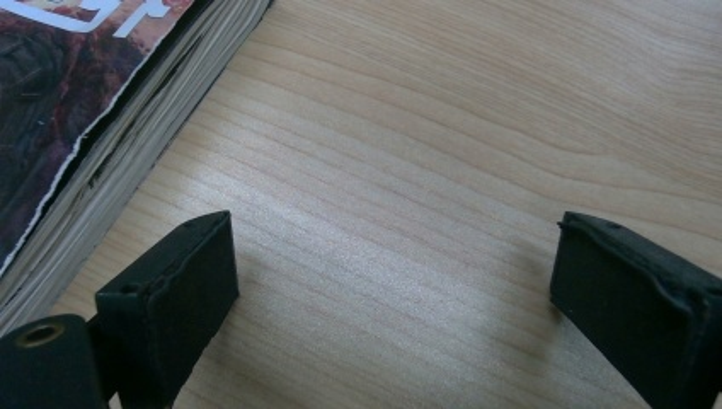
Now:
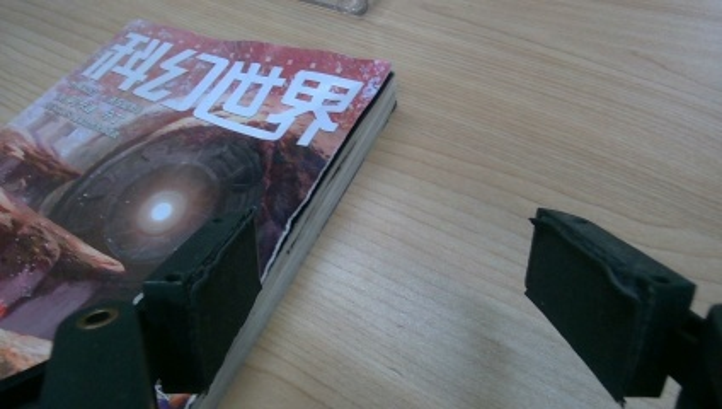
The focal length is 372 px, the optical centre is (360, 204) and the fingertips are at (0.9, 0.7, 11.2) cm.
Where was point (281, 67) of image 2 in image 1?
out of view
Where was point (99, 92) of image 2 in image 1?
out of view
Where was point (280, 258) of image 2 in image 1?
[70, 192]
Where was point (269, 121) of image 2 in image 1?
[85, 7]
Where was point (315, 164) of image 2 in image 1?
[130, 61]
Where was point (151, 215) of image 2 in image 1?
out of view
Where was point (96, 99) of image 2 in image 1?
out of view
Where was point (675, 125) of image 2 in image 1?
[604, 34]
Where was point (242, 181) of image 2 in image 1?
[34, 89]
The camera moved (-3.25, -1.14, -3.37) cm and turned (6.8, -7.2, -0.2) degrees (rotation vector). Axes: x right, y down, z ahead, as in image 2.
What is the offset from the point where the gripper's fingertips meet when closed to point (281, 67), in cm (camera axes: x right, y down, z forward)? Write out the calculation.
Same point in image 1: out of view, so can't triangulate
Depth ~ 18.5 cm
Right of the camera = (x - centre x) * depth / focal length = (281 - 360) * 18.5 / 372 = -3.9 cm
Down from the camera = (y - centre y) * depth / focal length = (67 - 204) * 18.5 / 372 = -6.8 cm
Offset = (right, down, depth) - fingertips = (-3.9, -6.8, 18.5) - (0.9, 0.7, 11.2) = (-4.8, -7.5, 7.3) cm
Would closing now pinch that exact spot? no
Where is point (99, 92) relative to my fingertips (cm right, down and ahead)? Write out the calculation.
Same point in image 1: out of view, so can't triangulate
Depth ~ 20.5 cm
Right of the camera ~ -14.6 cm
Down from the camera ~ -6.2 cm
Offset = (right, down, depth) - fingertips = (-14.6, -6.2, 20.5) - (0.9, 0.7, 11.2) = (-15.5, -6.9, 9.3) cm
Would closing now pinch that exact spot? no
